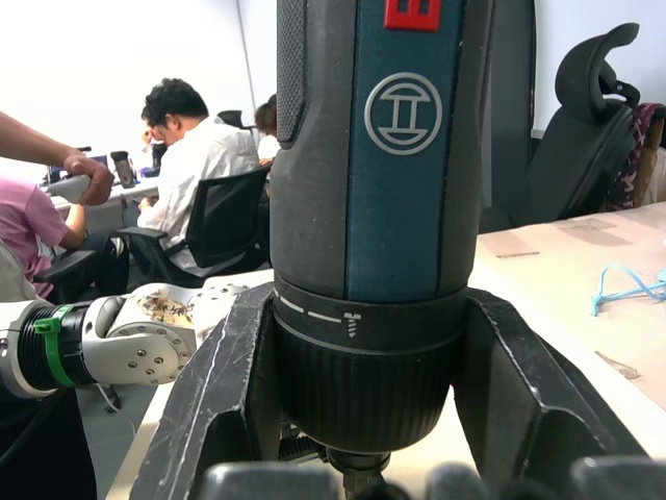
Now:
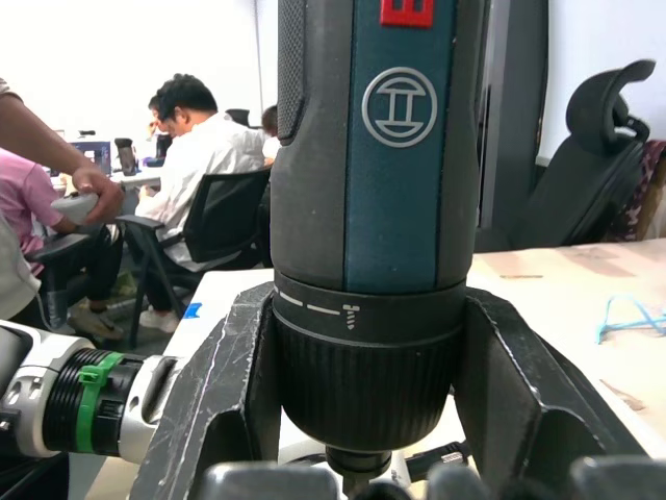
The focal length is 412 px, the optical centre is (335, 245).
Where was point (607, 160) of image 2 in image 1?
[598, 128]
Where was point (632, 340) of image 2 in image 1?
[627, 309]
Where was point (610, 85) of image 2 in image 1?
[594, 52]
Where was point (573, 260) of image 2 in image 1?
[570, 233]
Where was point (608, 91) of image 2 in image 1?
[592, 58]
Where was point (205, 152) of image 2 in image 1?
[199, 157]
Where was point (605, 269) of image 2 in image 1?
[601, 239]
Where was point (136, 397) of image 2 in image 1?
moved
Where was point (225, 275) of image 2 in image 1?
[226, 280]
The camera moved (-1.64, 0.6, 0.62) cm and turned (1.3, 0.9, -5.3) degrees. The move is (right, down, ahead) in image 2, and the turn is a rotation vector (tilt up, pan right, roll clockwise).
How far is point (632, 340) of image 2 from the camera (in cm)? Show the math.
Same point in image 1: (627, 309)
Lens distortion: small
Without the rotation = (627, 309) rotated by (-1.3, -0.9, 5.3) degrees = (611, 344)
Shift in x = 611 - 632 = -21 px
Pixels from centre = 611 - 335 = 276 px
Depth = (focal length * move right - pixels from centre * move ahead) / shift = (412 * (-1.64) - 276 * 0.62) / (-21) = (-675.68 - 171.12) / (-21) = -846.8 / (-21) = 40.3 cm
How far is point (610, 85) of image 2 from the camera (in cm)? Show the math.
Same point in image 1: (594, 52)
Lens distortion: small
Without the rotation = (594, 52) rotated by (-1.3, -0.9, 5.3) degrees = (599, 89)
Shift in x = 599 - 610 = -11 px
Pixels from centre = 599 - 335 = 264 px
Depth = (focal length * move right - pixels from centre * move ahead) / shift = (412 * (-1.64) - 264 * 0.62) / (-11) = (-675.68 - 163.68) / (-11) = -839.36 / (-11) = 76.3 cm
